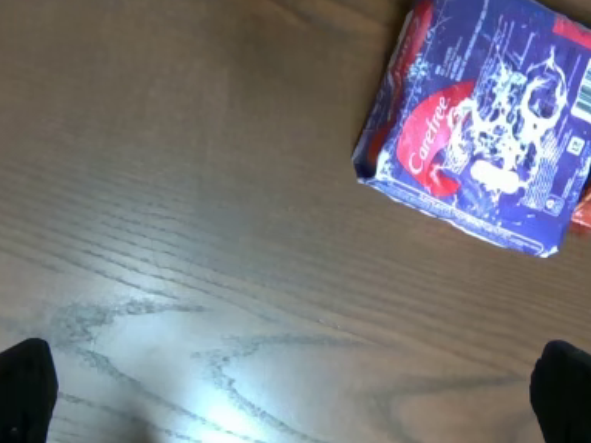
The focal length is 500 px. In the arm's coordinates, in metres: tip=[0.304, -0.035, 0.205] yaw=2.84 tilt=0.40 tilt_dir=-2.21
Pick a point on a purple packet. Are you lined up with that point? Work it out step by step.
Purple packet: at (482, 135)
Spot straight below the gripper: (242, 218)
Gap right in the picture ≈ 0.120 m
Gap up in the picture ≈ 0.051 m
Picture right, in the arm's axes = (cos(yaw), sin(yaw)) = (cos(2.84), sin(2.84)) = (-0.955, 0.297)
Picture up, in the arm's axes = (-sin(yaw), cos(yaw)) = (-0.297, -0.955)
Move = gap right * picture right + gap up * picture up = 0.120 * (-0.955, 0.297) + 0.051 * (-0.297, -0.955) = (-0.130, -0.013) m
Goal = tip + move = (0.304, -0.035) + (-0.130, -0.013) = (0.174, -0.048) m
Distance to move = sqrt((-0.130)^2 + (-0.013)^2) = 0.131 m
Lined up (within 0.02 m)? 0.131 >= 0.02, so no
